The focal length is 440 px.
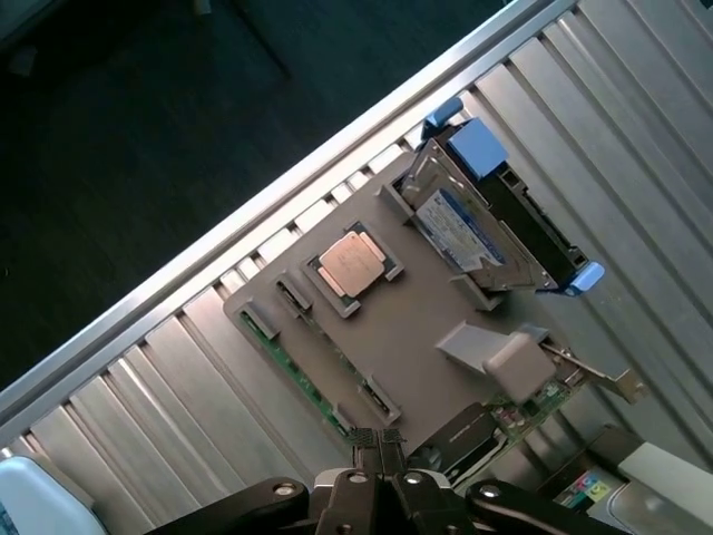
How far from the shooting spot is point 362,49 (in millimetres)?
1253

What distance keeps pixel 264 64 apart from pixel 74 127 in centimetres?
56.1

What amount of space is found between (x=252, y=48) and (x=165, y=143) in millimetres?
365

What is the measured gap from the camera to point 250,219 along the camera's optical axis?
0.38 meters

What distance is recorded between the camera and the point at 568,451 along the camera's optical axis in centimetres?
37.5

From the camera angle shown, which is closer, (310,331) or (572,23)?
(310,331)

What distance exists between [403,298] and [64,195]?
1209 millimetres

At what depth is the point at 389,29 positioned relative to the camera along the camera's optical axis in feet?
4.14

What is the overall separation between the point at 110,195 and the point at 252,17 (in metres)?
0.65

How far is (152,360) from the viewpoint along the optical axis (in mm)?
369

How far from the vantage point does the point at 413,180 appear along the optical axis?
0.947 ft

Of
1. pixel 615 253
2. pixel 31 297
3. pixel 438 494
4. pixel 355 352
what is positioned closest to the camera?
pixel 438 494

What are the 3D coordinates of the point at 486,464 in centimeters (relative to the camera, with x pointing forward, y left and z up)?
(28.9, -8.7, -12.7)

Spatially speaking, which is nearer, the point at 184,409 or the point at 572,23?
the point at 184,409

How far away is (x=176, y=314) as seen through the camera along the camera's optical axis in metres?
0.37

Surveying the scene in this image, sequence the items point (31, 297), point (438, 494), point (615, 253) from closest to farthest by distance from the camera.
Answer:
point (438, 494), point (615, 253), point (31, 297)

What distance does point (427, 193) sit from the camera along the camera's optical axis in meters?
0.28

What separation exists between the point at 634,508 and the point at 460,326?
6.79 inches

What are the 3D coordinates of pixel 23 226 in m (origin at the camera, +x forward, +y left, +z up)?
(1.191, 0.911, 0.126)

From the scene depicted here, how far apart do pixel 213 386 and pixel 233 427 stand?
1.51 inches

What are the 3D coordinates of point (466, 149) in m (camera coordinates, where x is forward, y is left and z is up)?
(0.217, -0.055, 0.061)

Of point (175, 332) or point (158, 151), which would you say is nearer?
point (175, 332)

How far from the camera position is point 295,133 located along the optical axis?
48.32 inches
